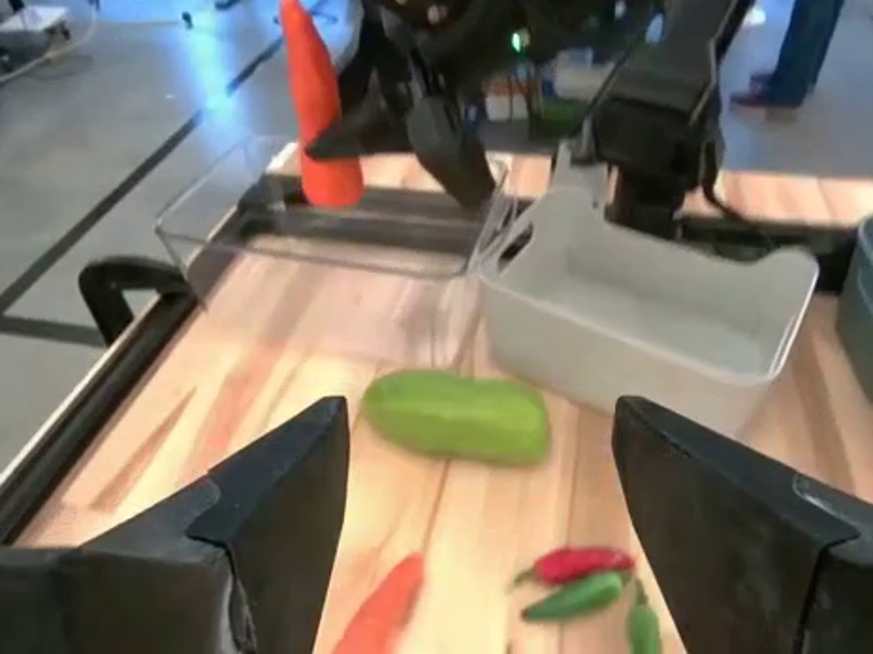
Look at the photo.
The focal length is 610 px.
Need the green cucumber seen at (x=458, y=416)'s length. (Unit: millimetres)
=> Roughly 121 mm.
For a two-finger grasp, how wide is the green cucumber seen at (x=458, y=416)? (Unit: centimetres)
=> Something like 5.2 cm.
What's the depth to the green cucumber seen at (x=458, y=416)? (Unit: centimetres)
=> The depth is 37.2 cm.
